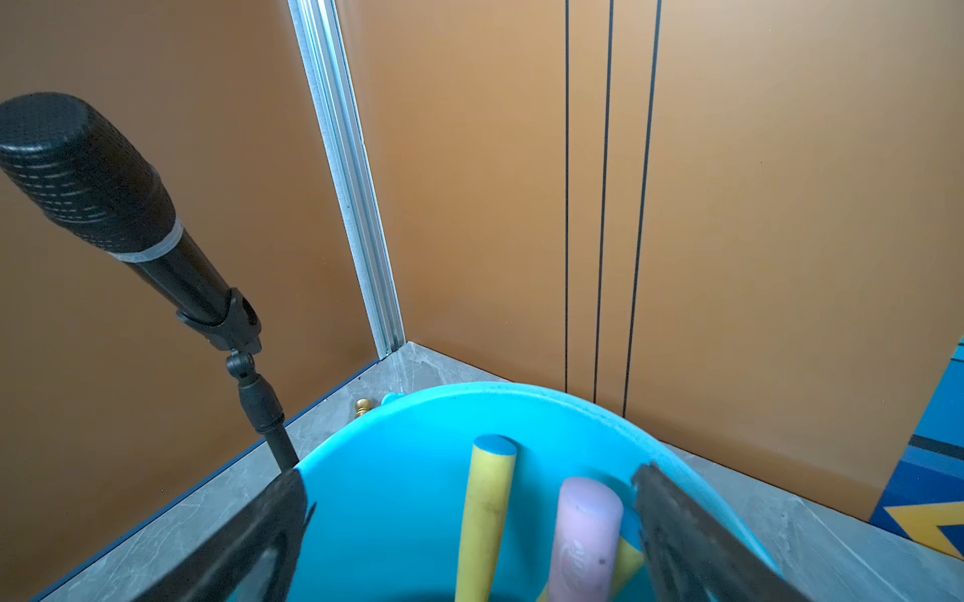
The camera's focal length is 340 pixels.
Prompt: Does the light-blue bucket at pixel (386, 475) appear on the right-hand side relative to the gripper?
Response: nope

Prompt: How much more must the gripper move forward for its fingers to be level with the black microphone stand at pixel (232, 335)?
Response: 6.3 in

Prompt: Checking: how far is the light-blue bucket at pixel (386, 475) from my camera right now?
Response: 7.8 in

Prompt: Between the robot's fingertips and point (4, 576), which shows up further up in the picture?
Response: the robot's fingertips

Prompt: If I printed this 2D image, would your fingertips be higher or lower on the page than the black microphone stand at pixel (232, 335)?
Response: lower

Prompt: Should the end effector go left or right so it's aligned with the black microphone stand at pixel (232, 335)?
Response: left

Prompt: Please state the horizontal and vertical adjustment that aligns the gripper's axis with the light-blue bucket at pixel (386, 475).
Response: 2.0 in left, 3.5 in down

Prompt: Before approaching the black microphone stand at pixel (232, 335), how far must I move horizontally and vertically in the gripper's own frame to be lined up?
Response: 7.5 in left, 2.3 in down

